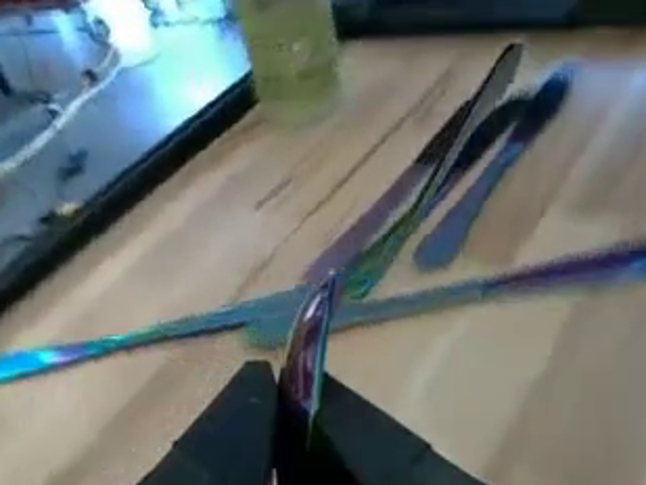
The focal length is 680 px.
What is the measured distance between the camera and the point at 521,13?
0.585m

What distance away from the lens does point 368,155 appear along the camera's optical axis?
0.487 m

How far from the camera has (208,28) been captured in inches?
133.00

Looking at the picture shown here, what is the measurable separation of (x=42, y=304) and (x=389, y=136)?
26.8cm

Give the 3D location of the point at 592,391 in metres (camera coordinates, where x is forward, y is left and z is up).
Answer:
(0.293, -0.107, -0.061)

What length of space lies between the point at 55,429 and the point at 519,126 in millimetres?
341

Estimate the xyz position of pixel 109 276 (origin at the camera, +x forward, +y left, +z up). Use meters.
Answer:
(0.437, 0.143, -0.023)

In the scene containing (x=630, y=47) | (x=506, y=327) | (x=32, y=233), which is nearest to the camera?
(x=506, y=327)

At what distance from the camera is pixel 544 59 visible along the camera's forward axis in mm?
542

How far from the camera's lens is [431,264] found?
376 mm

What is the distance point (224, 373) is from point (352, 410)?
26.5 centimetres

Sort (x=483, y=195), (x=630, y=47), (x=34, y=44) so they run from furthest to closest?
1. (x=34, y=44)
2. (x=630, y=47)
3. (x=483, y=195)

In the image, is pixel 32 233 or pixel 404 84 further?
pixel 32 233

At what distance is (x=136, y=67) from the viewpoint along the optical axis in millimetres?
3193

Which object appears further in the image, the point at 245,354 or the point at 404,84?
the point at 404,84

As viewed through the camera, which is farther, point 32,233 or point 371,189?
point 32,233

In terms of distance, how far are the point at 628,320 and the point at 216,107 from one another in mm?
367

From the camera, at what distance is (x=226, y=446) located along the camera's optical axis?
73mm

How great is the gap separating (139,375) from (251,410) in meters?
0.288

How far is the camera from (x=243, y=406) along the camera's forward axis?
0.276ft

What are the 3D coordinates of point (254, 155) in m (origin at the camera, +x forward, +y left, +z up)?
(0.528, 0.055, 0.067)

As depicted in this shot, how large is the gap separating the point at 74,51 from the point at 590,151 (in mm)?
3537

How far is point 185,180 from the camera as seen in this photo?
20.49 inches
